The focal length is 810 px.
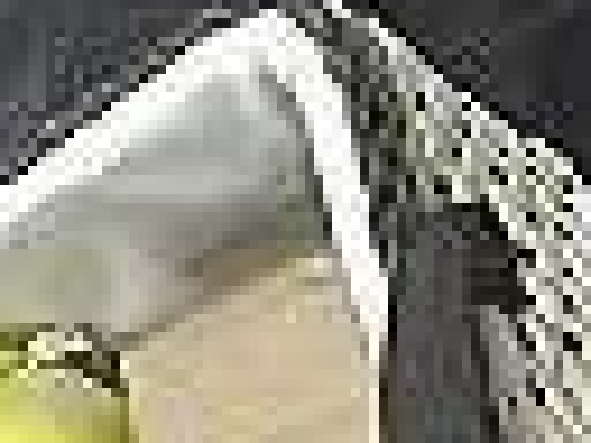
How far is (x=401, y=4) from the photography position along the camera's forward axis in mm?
1154

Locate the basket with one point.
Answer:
[577,401]

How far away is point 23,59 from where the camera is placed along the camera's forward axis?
1.919m

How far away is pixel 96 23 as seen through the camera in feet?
5.629

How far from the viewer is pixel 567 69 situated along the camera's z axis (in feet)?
3.153

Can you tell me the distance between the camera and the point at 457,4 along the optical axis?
1.089 m
